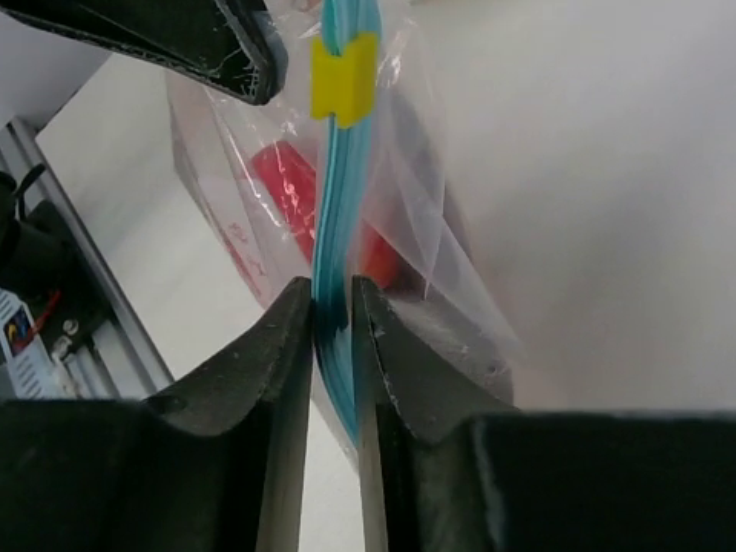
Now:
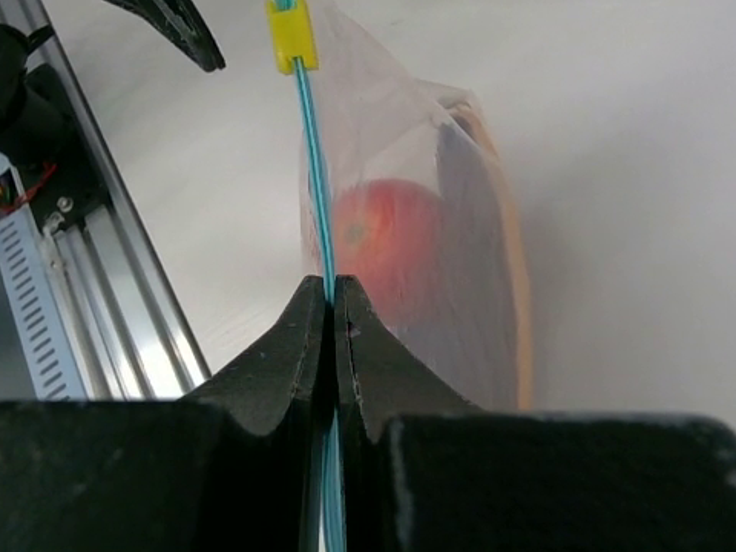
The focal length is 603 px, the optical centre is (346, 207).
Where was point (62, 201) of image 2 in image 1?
[67, 324]
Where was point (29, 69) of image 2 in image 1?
[31, 208]
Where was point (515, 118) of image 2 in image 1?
[480, 137]
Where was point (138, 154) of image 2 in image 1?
[133, 262]
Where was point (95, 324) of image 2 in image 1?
hidden
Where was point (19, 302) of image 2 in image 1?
hidden
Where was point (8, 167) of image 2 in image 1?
[20, 304]
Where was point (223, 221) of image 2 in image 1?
[217, 308]
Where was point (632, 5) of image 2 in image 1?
[571, 0]
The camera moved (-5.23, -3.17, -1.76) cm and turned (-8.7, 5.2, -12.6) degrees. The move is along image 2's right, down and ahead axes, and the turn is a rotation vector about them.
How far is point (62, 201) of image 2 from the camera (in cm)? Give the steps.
In image 1: (67, 324)
Lens distortion: small
Corrected for the turn = (67, 324) rotated by (8.7, -5.2, 12.6) degrees = (-9, 163)
Shift in x = -9 - 62 = -71 px
Pixels from centre = -9 - 346 = -355 px
Depth = (focal length * move right - pixels from centre * move ahead) / shift = (603 * (-5.23) - (-355) * (-1.76)) / (-71) = (-3153.69 - 624.8) / (-71) = -3778.49 / (-71) = 53.2 cm
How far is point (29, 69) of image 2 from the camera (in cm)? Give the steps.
In image 1: (31, 208)
Lens distortion: small
Corrected for the turn = (31, 208) rotated by (8.7, -5.2, 12.6) degrees = (-31, 33)
Shift in x = -31 - 29 = -60 px
Pixels from centre = -31 - 346 = -377 px
Depth = (focal length * move right - pixels from centre * move ahead) / shift = (603 * (-5.23) - (-377) * (-1.76)) / (-60) = (-3153.69 - 663.52) / (-60) = -3817.21 / (-60) = 63.6 cm
